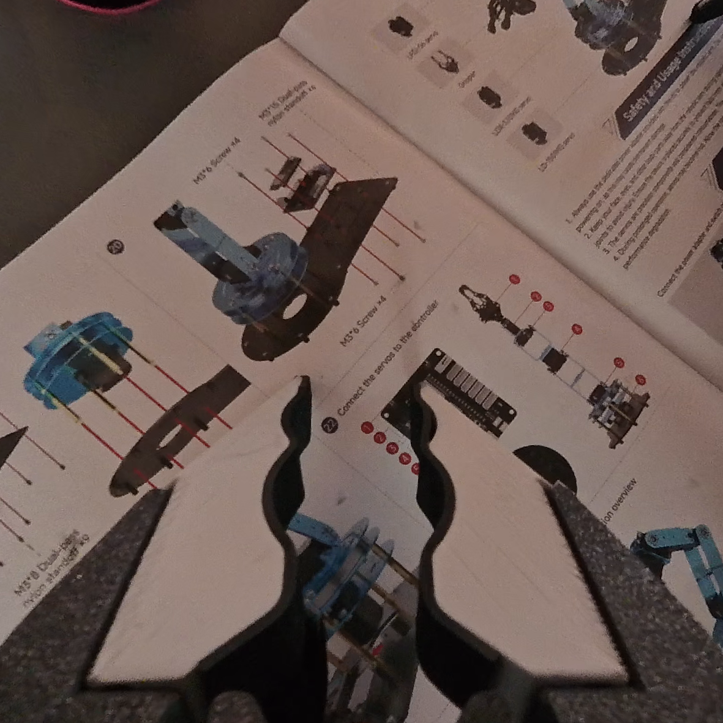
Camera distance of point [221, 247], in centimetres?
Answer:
About 17.0 centimetres from the camera.
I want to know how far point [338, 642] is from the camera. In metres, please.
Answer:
That's 0.129 metres.
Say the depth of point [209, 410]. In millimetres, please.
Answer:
About 150 millimetres from the camera.
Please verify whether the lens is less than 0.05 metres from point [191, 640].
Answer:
no
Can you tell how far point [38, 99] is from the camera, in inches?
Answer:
The camera is 7.1 inches from point [38, 99].
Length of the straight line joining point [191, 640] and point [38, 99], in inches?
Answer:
That's roughly 7.5 inches.
